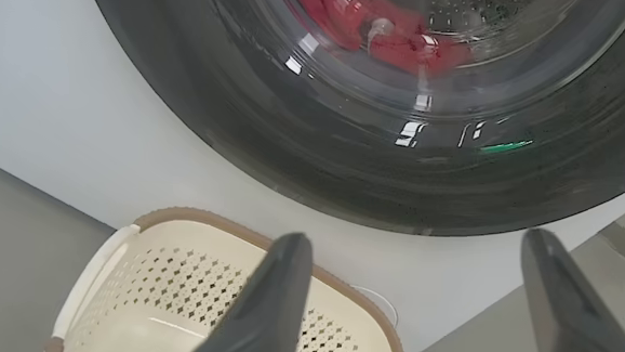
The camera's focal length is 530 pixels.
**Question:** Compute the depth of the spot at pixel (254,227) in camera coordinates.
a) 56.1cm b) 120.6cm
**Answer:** a)

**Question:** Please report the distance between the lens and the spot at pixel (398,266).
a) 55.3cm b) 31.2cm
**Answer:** a)

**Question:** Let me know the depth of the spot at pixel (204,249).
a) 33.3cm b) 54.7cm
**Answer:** b)

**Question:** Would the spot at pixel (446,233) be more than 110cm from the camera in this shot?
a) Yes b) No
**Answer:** b)

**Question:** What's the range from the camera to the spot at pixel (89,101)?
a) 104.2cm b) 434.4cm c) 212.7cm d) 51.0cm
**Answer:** d)

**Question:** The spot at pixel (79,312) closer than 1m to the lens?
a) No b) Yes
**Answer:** b)

